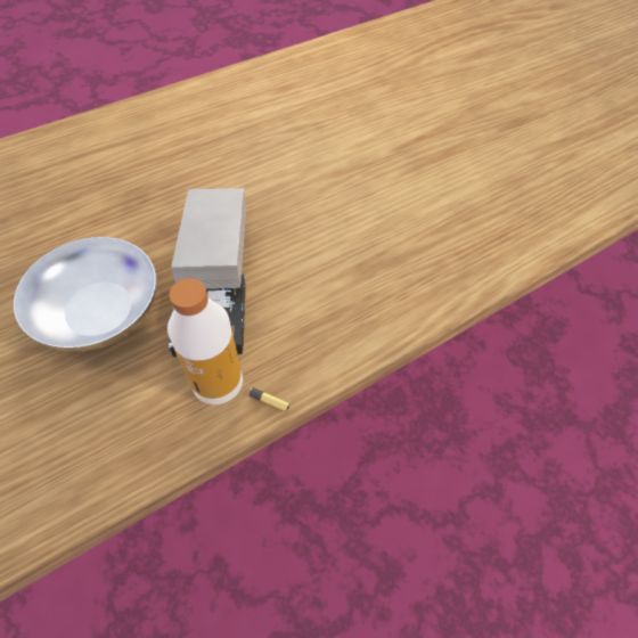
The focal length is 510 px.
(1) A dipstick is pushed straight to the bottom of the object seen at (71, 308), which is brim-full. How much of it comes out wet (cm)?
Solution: 3.9
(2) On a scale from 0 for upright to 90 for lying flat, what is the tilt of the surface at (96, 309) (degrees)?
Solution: 90
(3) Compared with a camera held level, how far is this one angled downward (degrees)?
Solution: 57
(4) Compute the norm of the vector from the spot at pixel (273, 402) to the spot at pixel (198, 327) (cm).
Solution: 14.0
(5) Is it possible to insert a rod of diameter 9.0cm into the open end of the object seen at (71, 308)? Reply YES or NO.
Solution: YES.
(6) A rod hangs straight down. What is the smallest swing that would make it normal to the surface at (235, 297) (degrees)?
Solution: 0
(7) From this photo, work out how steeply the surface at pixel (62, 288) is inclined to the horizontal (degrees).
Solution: 29
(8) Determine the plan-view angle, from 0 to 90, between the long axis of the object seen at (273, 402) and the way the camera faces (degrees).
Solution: 67
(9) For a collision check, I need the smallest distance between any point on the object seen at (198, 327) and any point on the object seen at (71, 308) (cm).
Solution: 7.3
